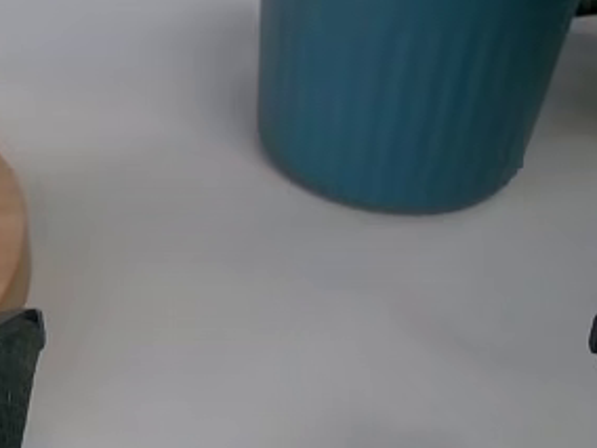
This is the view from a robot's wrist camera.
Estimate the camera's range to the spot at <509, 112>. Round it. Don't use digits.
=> Nineteen centimetres
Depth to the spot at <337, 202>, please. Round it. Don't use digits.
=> Twenty-one centimetres
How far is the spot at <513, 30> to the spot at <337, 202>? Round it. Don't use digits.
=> Six centimetres
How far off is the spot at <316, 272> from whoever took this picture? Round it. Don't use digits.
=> Nineteen centimetres
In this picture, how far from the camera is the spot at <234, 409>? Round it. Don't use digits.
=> Sixteen centimetres
